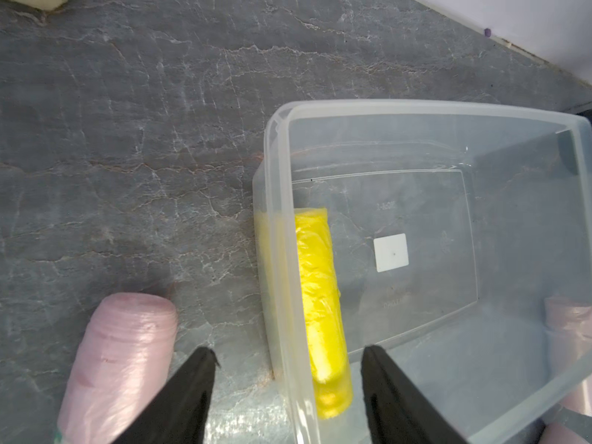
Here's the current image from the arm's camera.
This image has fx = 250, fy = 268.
Please give distance of the spot at pixel 499,88 from the spot at pixel 239,399. Use centimetres. Roughly is fine. Spell it out. forty-six centimetres
Depth reading at the spot at pixel 352,214, in centimetres? Roughly is fine. Spell it out. twenty-four centimetres
What's the depth to the spot at pixel 452,342, in centimetres? Roughly is fine. Spell it out. twenty-nine centimetres
Quick check: how far is the spot at pixel 310,337 from the spot at pixel 452,342, in centimetres? Roughly is fine. Spell it out. twenty-one centimetres
Determine the distance from the spot at pixel 272,403 to the spot at pixel 150,387. Use centimetres. Roughly is fine. Spell it out. eleven centimetres
I need to know if the spot at pixel 272,403 is closer than 50 centimetres to the camera. True or false? true
Say which is nearer to the lens: the spot at pixel 499,88 or the spot at pixel 310,337. the spot at pixel 310,337
Could you estimate how far the spot at pixel 239,399 is from the camera, in centimetres? Roughly is fine. Spell it out. nineteen centimetres
